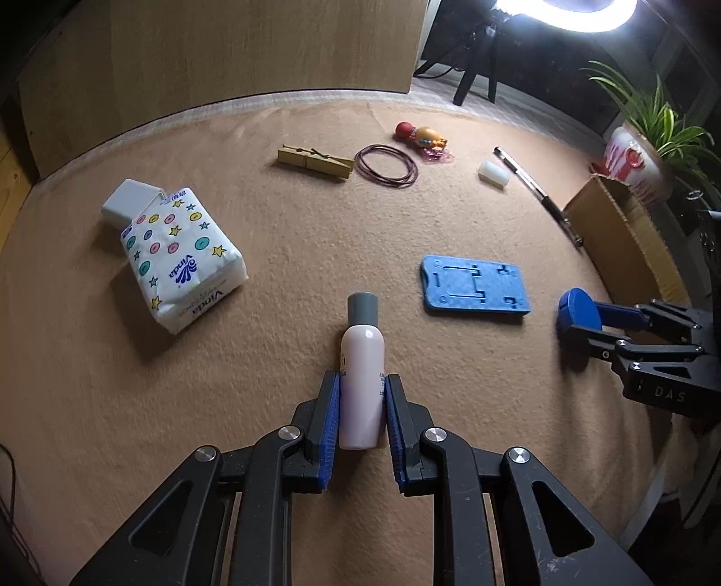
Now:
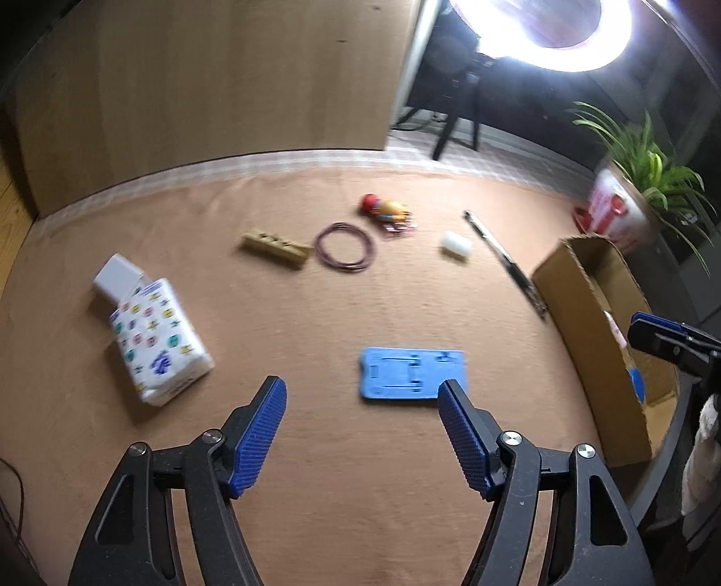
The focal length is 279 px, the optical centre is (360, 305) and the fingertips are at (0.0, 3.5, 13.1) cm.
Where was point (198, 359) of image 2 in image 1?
[232, 263]
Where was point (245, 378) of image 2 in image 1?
[289, 290]
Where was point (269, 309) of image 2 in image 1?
[312, 219]
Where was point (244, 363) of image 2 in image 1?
[286, 273]
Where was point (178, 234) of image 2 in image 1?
[199, 159]
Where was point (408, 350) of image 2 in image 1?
[468, 260]
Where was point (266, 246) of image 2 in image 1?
[304, 159]
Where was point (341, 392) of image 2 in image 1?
[403, 302]
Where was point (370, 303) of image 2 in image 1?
[421, 215]
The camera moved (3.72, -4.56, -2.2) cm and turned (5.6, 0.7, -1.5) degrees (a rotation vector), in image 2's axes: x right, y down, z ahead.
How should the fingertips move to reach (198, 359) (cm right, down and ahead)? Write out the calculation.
In image 1: (232, 263)
Lens distortion: too large to triangulate
Estimated depth ~ 15.7 cm
Right of the camera ~ -10.5 cm
Down from the camera ~ 3.5 cm
Offset = (right, down, depth) - fingertips = (-10.5, 3.5, 15.7) - (0.0, 3.5, 13.1) = (-10.5, 0.0, 2.6) cm
Between the fingers? no
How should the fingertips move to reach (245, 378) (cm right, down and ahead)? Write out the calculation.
In image 1: (289, 290)
Lens distortion: too large to triangulate
Estimated depth ~ 18.0 cm
Right of the camera ~ -8.0 cm
Down from the camera ~ 5.1 cm
Offset = (right, down, depth) - fingertips = (-8.0, 5.1, 18.0) - (0.0, 3.5, 13.1) = (-8.0, 1.6, 4.9) cm
Between the fingers? no
